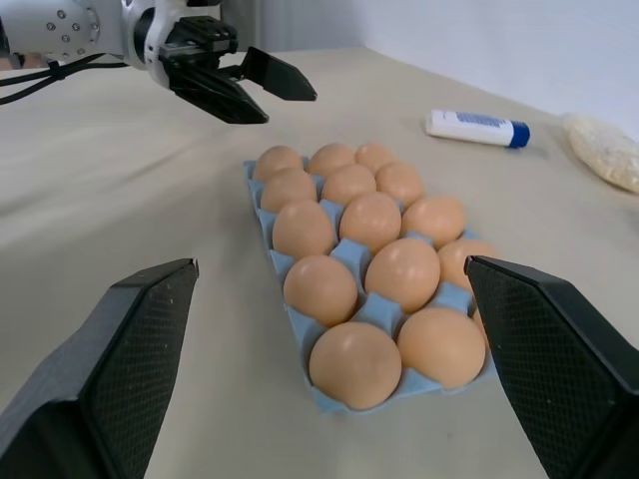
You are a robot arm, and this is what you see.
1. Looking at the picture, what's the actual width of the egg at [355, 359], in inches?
1.6 inches.
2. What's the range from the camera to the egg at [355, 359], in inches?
7.0 inches.
